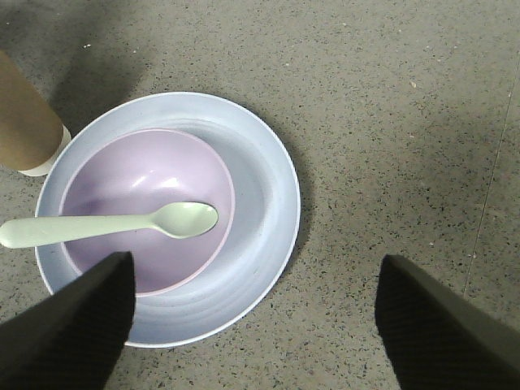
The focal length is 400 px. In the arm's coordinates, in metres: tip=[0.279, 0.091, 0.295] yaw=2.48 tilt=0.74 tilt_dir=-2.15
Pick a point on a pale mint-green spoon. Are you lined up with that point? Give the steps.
Pale mint-green spoon: at (181, 219)
Where the gripper would land if it went straight down: (271, 317)
Gap right in the picture ≈ -0.076 m
Gap up in the picture ≈ 0.076 m
Picture right, in the arm's axes = (cos(yaw), sin(yaw)) = (cos(2.48), sin(2.48)) = (-0.789, 0.614)
Picture up, in the arm's axes = (-sin(yaw), cos(yaw)) = (-0.614, -0.789)
Move = gap right × picture right + gap up × picture up = -0.076 × (-0.789, 0.614) + 0.076 × (-0.614, -0.789) = (0.013, -0.107) m
Goal = tip + move = (0.279, 0.091) + (0.013, -0.107) = (0.292, -0.016) m
Length of the move = √(0.013² + (-0.107)²) = 0.108 m
Lined up (within 0.02 m)? 0.108 ≥ 0.02, so no
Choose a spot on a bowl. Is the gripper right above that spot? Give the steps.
Bowl: at (147, 170)
Where the gripper would land if it went straight down: (271, 317)
Gap right in the picture ≈ -0.112 m
Gap up in the picture ≈ 0.124 m
Picture right, in the arm's axes = (cos(yaw), sin(yaw)) = (cos(2.48), sin(2.48)) = (-0.789, 0.614)
Picture up, in the arm's axes = (-sin(yaw), cos(yaw)) = (-0.614, -0.789)
Move = gap right × picture right + gap up × picture up = -0.112 × (-0.789, 0.614) + 0.124 × (-0.614, -0.789) = (0.012, -0.167) m
Goal = tip + move = (0.279, 0.091) + (0.012, -0.167) = (0.291, -0.076) m
Length of the move = √(0.012² + (-0.167)²) = 0.167 m
Lined up (within 0.02 m)? 0.167 ≥ 0.02, so no
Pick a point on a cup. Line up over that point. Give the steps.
Cup: at (35, 136)
Where the gripper would land if it went straight down: (271, 317)
Gap right in the picture ≈ -0.197 m
Gap up in the picture ≈ 0.141 m
Picture right, in the arm's axes = (cos(yaw), sin(yaw)) = (cos(2.48), sin(2.48)) = (-0.789, 0.614)
Picture up, in the arm's axes = (-sin(yaw), cos(yaw)) = (-0.614, -0.789)
Move = gap right × picture right + gap up × picture up = -0.197 × (-0.789, 0.614) + 0.141 × (-0.614, -0.789) = (0.069, -0.232) m
Goal = tip + move = (0.279, 0.091) + (0.069, -0.232) = (0.348, -0.141) m
Length of the move = √(0.069² + (-0.232)²) = 0.242 m
Lined up before moving (within 0.02 m)? 0.242 ≥ 0.02, so no
